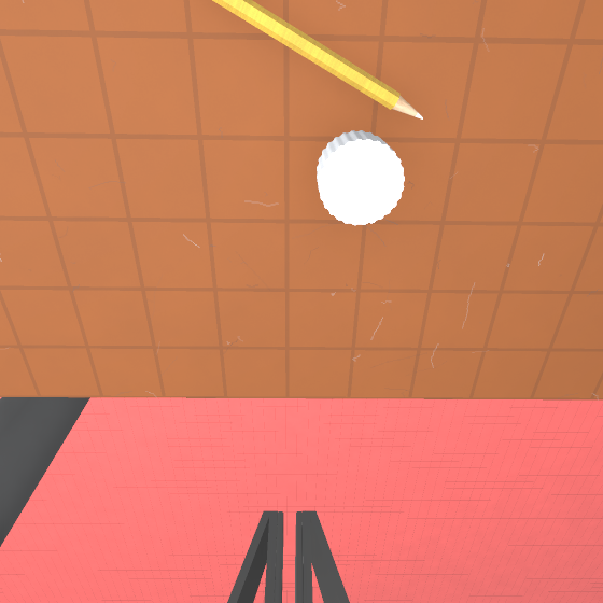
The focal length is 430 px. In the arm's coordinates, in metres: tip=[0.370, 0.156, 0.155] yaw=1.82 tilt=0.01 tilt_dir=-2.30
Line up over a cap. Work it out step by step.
Cap: pixel (360, 178)
Going straight down, the gripper lands at: (294, 260)
Gap right in the image ≈ 0.033 m
Gap up in the image ≈ 0.059 m
Image right, in the arm's axes = (cos(yaw), sin(yaw)) = (cos(1.82), sin(1.82)) = (-0.247, 0.969)
Image up, in the arm's axes = (-sin(yaw), cos(yaw)) = (-0.969, -0.247)
Move = gap right × image right + gap up × image up = 0.033 × (-0.247, 0.969) + 0.059 × (-0.969, -0.247) = (-0.065, 0.017) m
New position = tip + move = (0.370, 0.156) + (-0.065, 0.017) = (0.305, 0.173) m
Length of the move = √((-0.065)² + 0.017²) = 0.067 m
Lined up before moving (within 0.02 m)? 0.067 ≥ 0.02, so no
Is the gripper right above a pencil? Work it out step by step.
Pencil: pixel (318, 54)
Going straight down, the gripper lands at: (294, 260)
Gap right in the image ≈ 0.011 m
Gap up in the image ≈ 0.112 m
Image right, in the arm's axes = (cos(yaw), sin(yaw)) = (cos(1.82), sin(1.82)) = (-0.247, 0.969)
Image up, in the arm's axes = (-sin(yaw), cos(yaw)) = (-0.969, -0.247)
Move = gap right × image right + gap up × image up = 0.011 × (-0.247, 0.969) + 0.112 × (-0.969, -0.247) = (-0.111, -0.017) m
New position = tip + move = (0.370, 0.156) + (-0.111, -0.017) = (0.259, 0.139) m
Length of the move = √((-0.111)² + (-0.017)²) = 0.112 m
Lined up (within 0.02 m)? 0.112 ≥ 0.02, so no
